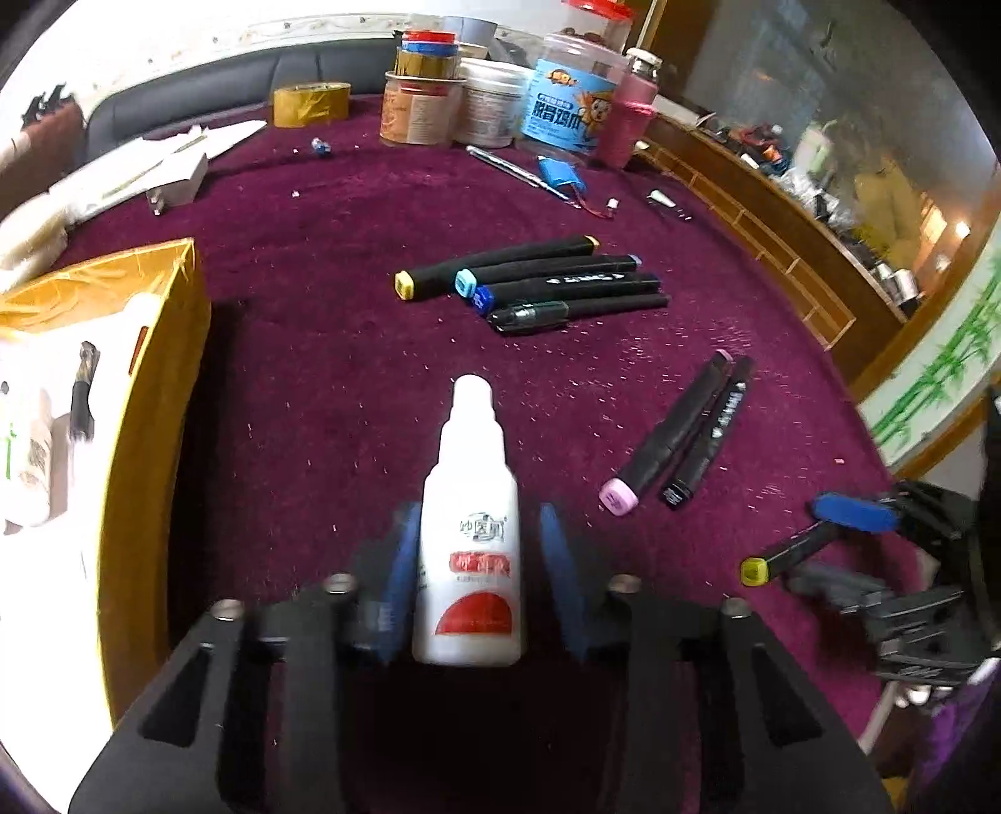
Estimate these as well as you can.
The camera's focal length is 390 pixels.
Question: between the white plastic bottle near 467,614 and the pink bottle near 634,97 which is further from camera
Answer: The pink bottle.

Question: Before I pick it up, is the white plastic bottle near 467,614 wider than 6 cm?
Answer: No.

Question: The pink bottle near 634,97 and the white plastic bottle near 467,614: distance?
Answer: 21.0 in.

